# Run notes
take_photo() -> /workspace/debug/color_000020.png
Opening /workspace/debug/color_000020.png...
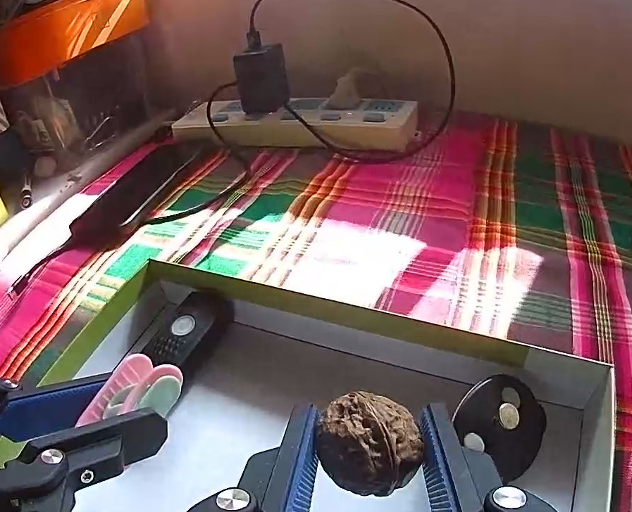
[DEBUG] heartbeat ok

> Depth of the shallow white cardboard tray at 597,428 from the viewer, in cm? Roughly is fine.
Approx. 13cm.
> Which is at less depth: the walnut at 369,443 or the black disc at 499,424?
The walnut.
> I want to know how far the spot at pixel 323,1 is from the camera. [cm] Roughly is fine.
Approx. 43cm.
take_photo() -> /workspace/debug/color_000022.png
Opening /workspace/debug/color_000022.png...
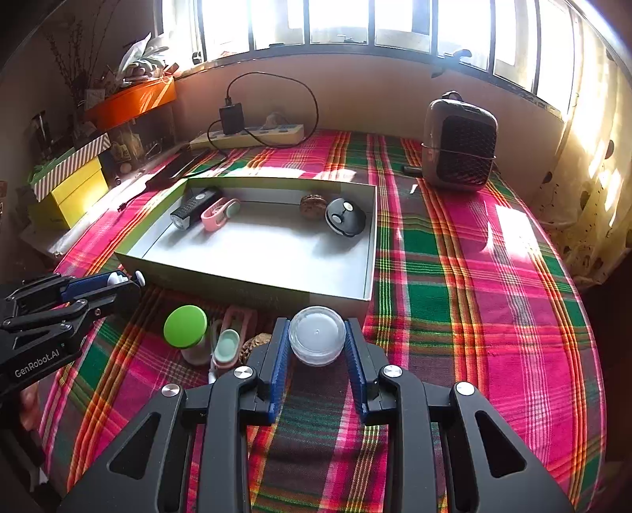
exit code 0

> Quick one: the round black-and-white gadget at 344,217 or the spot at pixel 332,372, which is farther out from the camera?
The round black-and-white gadget at 344,217.
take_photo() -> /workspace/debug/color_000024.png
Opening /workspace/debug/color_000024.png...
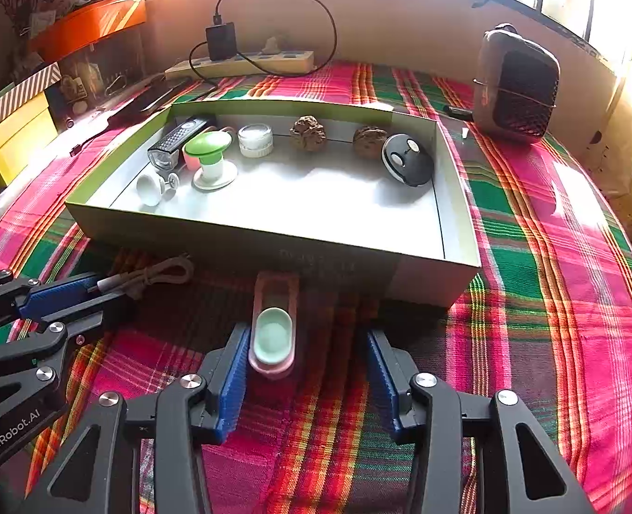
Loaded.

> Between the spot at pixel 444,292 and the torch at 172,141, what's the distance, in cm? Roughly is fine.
Approx. 21cm.
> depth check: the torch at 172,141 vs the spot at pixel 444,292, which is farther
The torch at 172,141.
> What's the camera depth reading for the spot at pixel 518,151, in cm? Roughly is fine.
Approx. 26cm.
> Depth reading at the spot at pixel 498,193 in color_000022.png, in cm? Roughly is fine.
Approx. 32cm.
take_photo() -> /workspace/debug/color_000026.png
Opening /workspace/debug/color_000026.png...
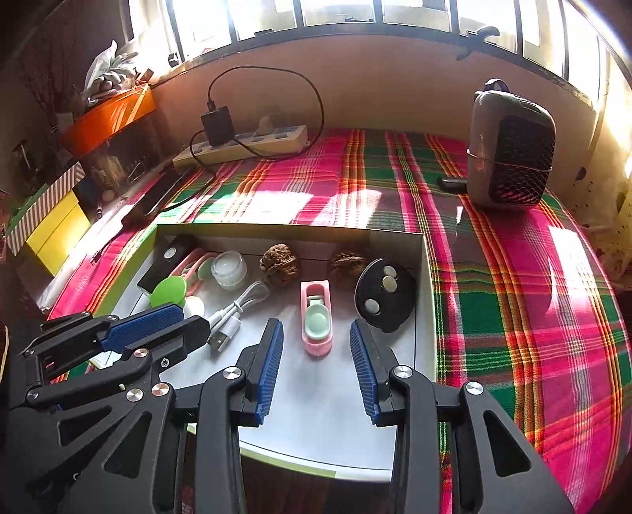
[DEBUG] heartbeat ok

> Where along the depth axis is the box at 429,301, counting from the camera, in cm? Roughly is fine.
Approx. 12cm.
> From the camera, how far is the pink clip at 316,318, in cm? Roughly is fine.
Approx. 14cm.
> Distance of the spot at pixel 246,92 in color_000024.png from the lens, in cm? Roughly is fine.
Approx. 31cm.
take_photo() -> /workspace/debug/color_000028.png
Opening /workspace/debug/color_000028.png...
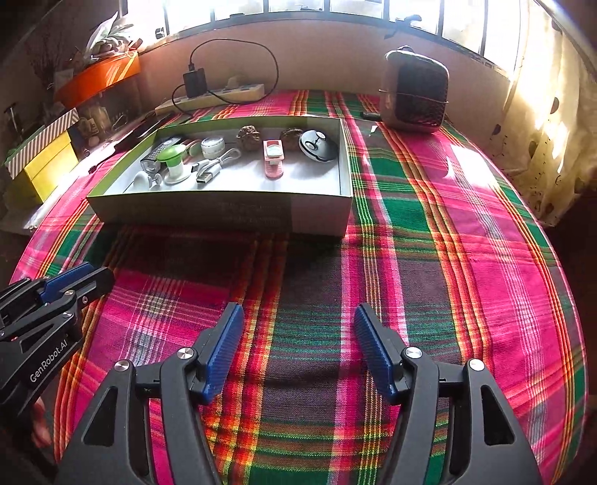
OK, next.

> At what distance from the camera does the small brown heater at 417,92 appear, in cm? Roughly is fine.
Approx. 24cm.
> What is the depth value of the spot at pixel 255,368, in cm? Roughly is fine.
Approx. 10cm.
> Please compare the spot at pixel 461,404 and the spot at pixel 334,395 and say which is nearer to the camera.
The spot at pixel 461,404.
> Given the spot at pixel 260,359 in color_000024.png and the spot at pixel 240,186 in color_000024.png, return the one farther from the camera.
The spot at pixel 240,186 in color_000024.png.
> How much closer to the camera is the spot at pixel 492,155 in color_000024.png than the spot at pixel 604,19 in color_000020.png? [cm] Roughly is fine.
7cm.
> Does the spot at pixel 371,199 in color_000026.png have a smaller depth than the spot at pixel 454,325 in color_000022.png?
No.
